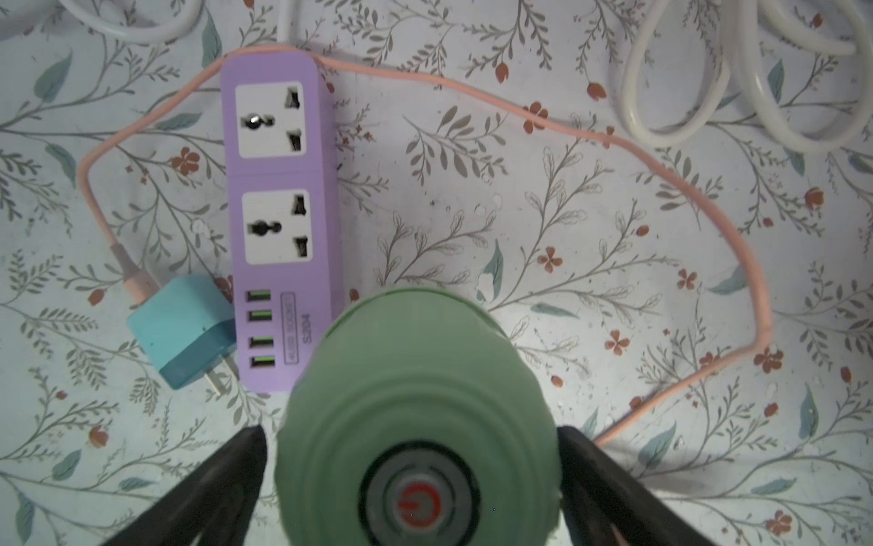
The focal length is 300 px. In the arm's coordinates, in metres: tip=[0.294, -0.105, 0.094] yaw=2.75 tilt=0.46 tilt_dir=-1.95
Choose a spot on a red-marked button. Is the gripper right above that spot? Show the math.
Red-marked button: at (419, 501)
Going straight down, the gripper lands at: (415, 443)
Offset right in the image ≈ 0.001 m
Offset up in the image ≈ 0.004 m
Image right, in the arm's axes = (cos(yaw), sin(yaw)) = (cos(2.75), sin(2.75)) = (-0.924, 0.382)
Image up, in the arm's axes = (-sin(yaw), cos(yaw)) = (-0.382, -0.924)
Move = offset right × image right + offset up × image up = 0.001 × (-0.924, 0.382) + 0.004 × (-0.382, -0.924) = (-0.002, -0.003) m
Target = tip + move = (0.294, -0.105) + (-0.002, -0.003) = (0.292, -0.108) m
Length of the move = √((-0.002)² + (-0.003)²) = 0.004 m
Lined up (within 0.02 m)? 0.004 < 0.02, so yes
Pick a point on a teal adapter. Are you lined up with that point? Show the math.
Teal adapter: at (183, 331)
Going straight down, the gripper lands at: (415, 443)
Offset right in the image ≈ -0.120 m
Offset up in the image ≈ 0.021 m
Image right, in the arm's axes = (cos(yaw), sin(yaw)) = (cos(2.75), sin(2.75)) = (-0.924, 0.382)
Image up, in the arm's axes = (-sin(yaw), cos(yaw)) = (-0.382, -0.924)
Move = offset right × image right + offset up × image up = -0.120 × (-0.924, 0.382) + 0.021 × (-0.382, -0.924) = (0.103, -0.065) m
Target = tip + move = (0.294, -0.105) + (0.103, -0.065) = (0.397, -0.170) m
Length of the move = √(0.103² + (-0.065)²) = 0.122 m
Lined up (within 0.02 m)? 0.122 ≥ 0.02, so no
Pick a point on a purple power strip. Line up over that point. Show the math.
Purple power strip: at (278, 189)
Going straight down, the gripper lands at: (415, 443)
Offset right in the image ≈ -0.066 m
Offset up in the image ≈ 0.087 m
Image right, in the arm's axes = (cos(yaw), sin(yaw)) = (cos(2.75), sin(2.75)) = (-0.924, 0.382)
Image up, in the arm's axes = (-sin(yaw), cos(yaw)) = (-0.382, -0.924)
Move = offset right × image right + offset up × image up = -0.066 × (-0.924, 0.382) + 0.087 × (-0.382, -0.924) = (0.028, -0.106) m
Target = tip + move = (0.294, -0.105) + (0.028, -0.106) = (0.322, -0.211) m
Length of the move = √(0.028² + (-0.106)²) = 0.110 m
Already lined up (within 0.02 m)? 0.110 ≥ 0.02, so no
